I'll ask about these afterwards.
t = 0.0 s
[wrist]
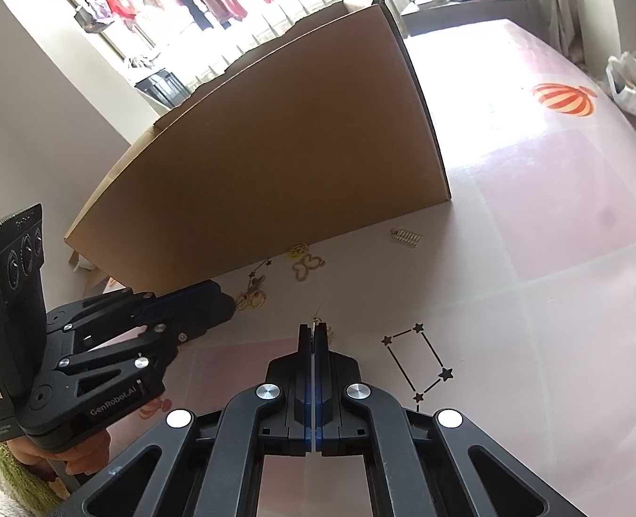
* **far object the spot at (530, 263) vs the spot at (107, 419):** The spot at (530, 263).
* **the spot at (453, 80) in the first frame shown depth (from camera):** 21.8 centimeters.
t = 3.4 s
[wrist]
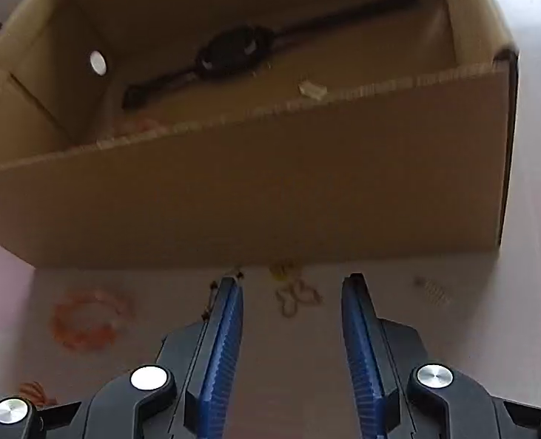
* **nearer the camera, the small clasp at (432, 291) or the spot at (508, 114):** The spot at (508, 114).
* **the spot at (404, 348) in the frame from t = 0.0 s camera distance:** 11.6 centimeters.
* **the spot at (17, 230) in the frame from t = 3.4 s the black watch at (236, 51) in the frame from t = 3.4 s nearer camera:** The spot at (17, 230) in the frame from t = 3.4 s.
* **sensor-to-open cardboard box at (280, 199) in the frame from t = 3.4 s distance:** 14.4 centimeters.
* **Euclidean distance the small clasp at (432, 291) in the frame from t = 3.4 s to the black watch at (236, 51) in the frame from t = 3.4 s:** 19.2 centimeters.
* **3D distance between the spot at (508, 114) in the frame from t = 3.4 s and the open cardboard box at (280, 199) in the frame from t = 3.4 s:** 7.4 centimeters.
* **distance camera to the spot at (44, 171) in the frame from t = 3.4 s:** 14.8 centimeters.
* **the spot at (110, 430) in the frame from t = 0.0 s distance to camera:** 17.6 centimeters.
